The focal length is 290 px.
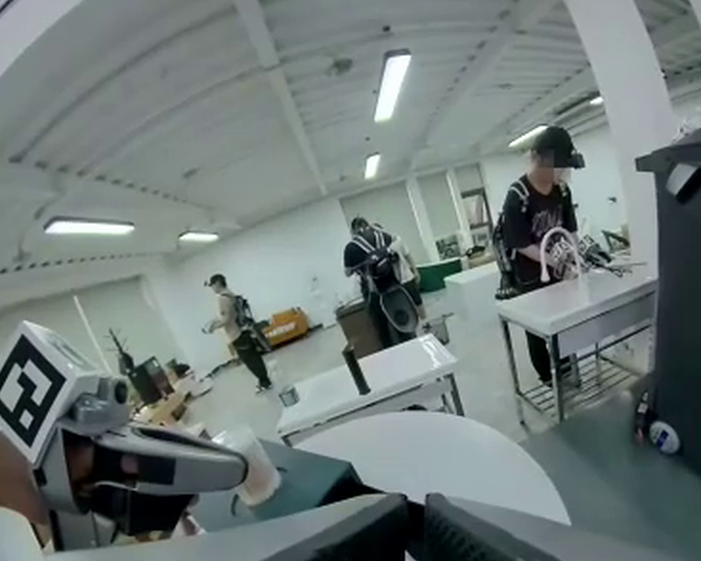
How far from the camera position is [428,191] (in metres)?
6.28

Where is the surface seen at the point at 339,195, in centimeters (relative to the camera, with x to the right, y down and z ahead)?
(-26.3, -176.8, 619.2)

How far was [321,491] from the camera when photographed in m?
0.25

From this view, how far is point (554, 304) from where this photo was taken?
1092 millimetres

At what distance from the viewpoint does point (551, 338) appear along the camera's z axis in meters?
0.95

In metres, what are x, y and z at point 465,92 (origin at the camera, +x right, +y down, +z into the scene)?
(1.357, -2.564, 3.463)

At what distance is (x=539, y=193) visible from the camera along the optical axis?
1.37 m

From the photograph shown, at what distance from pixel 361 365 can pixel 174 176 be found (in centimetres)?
361.3

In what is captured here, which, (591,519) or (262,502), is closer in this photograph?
(262,502)

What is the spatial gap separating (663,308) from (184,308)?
676.8cm

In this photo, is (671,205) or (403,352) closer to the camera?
(671,205)

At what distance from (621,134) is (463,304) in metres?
2.94

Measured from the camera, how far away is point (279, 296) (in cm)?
603.0

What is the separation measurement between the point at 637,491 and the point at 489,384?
62.94 inches

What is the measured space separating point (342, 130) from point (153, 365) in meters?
4.22

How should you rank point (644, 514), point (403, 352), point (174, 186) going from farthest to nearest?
point (174, 186)
point (403, 352)
point (644, 514)

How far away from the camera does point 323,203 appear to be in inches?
242.95

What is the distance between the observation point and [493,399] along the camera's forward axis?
1865 millimetres

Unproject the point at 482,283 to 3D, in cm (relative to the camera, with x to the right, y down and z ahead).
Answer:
(172.8, -1.3, 359.1)

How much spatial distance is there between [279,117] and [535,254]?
3178mm

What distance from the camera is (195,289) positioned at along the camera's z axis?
5.85 m

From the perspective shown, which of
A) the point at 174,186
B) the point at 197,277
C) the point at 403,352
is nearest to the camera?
the point at 403,352
